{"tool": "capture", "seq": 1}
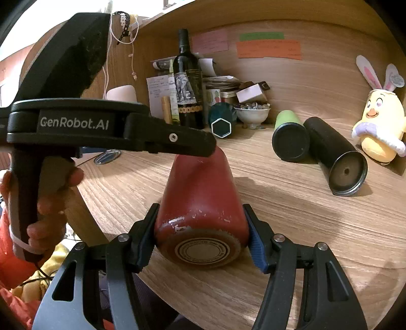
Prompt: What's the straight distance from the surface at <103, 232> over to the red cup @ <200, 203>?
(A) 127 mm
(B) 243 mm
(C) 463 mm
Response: A

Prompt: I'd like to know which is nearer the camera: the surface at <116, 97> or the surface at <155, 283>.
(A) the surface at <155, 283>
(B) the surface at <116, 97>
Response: A

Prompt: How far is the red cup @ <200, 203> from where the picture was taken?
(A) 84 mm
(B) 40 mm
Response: A

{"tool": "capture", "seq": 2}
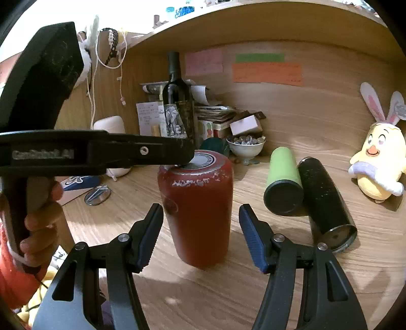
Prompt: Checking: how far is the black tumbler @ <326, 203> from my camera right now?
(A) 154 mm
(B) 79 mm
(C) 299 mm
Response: A

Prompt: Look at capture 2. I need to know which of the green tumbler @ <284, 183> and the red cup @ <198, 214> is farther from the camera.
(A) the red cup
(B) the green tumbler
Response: B

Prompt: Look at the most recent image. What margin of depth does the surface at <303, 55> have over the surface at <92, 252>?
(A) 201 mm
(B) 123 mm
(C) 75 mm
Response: A

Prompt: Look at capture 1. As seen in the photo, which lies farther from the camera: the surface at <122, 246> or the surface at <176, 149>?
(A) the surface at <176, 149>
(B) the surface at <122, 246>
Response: A

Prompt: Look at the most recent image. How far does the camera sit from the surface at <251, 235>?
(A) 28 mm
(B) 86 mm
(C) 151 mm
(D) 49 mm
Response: B

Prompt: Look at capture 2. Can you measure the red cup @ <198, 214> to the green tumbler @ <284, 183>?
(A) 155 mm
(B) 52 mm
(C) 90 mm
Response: A

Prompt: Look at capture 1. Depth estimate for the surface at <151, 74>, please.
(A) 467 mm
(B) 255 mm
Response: A

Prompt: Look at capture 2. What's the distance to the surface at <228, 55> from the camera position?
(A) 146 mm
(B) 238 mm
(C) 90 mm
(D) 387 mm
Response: D

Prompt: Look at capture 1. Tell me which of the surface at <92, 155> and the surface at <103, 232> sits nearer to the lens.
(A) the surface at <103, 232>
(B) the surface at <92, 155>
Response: A

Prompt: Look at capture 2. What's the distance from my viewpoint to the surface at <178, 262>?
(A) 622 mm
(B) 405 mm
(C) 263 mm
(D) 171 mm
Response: D

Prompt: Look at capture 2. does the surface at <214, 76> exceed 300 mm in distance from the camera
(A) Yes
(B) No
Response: A

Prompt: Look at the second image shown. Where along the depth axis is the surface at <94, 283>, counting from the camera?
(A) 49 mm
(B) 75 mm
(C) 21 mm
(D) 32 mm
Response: A

